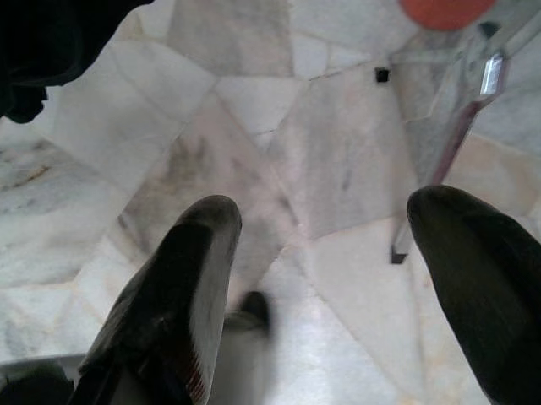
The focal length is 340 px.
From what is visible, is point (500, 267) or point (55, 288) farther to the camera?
point (55, 288)

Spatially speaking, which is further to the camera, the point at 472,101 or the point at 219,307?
the point at 472,101

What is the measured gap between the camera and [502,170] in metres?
0.63

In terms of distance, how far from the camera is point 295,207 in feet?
2.15

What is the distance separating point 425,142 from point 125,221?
1.997 feet

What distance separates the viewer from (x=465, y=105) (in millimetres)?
352

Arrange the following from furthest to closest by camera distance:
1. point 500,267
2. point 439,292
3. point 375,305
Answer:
point 375,305 → point 439,292 → point 500,267

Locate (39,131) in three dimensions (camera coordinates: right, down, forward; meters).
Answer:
(-0.502, -0.146, 0.737)

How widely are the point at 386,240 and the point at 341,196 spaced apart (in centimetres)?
11.7

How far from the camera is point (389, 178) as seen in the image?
2.131ft

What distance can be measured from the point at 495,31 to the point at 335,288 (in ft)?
1.49

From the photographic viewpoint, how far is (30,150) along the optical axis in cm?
73.1

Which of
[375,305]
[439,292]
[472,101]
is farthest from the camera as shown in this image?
[375,305]

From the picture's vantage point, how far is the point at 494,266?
0.06 metres

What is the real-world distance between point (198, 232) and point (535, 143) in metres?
0.76

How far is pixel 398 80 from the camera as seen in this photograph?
67.3cm

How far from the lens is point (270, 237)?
0.65 m

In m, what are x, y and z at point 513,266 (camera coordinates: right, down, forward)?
(0.043, 0.012, 0.061)

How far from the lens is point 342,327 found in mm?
621

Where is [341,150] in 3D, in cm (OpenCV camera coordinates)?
(13.6, -9.3, 66.5)

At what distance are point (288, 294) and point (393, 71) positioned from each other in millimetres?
480

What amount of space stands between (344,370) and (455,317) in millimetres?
610

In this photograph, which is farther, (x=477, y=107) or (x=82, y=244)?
(x=82, y=244)
